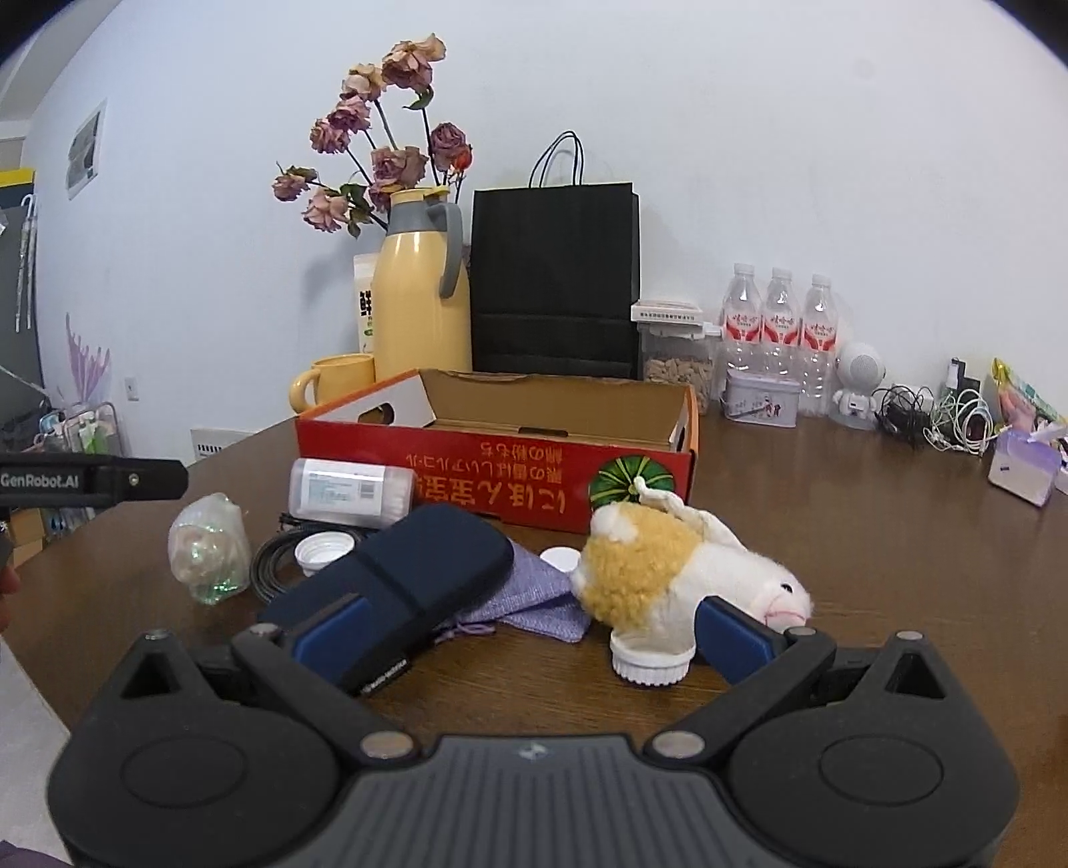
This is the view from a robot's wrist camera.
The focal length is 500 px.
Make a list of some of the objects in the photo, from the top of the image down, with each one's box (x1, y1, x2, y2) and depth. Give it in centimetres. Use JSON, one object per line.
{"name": "black paper bag", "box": [470, 183, 639, 379], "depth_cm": 67.3}
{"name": "yellow thermos jug", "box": [371, 187, 472, 381], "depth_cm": 58.9}
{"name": "clear plastic bottle", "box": [717, 263, 763, 394], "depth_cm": 68.1}
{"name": "clear plastic bottle", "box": [761, 268, 801, 379], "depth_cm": 65.2}
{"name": "clear plastic bottle", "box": [798, 274, 838, 415], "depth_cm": 63.3}
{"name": "clear plastic jar", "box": [639, 323, 720, 415], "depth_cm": 65.2}
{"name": "yellow mug", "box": [289, 353, 375, 413], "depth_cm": 63.7}
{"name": "red cardboard box", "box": [296, 370, 698, 533], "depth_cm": 33.4}
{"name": "plush toy", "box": [571, 477, 812, 653], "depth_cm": 20.6}
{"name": "crumpled clear plastic bag", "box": [168, 493, 251, 605], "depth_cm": 24.7}
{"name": "white plastic cap", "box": [294, 531, 355, 577], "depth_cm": 29.9}
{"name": "purple cloth", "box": [446, 541, 591, 643], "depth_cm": 26.2}
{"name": "white plastic cap", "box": [610, 630, 696, 686], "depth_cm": 21.1}

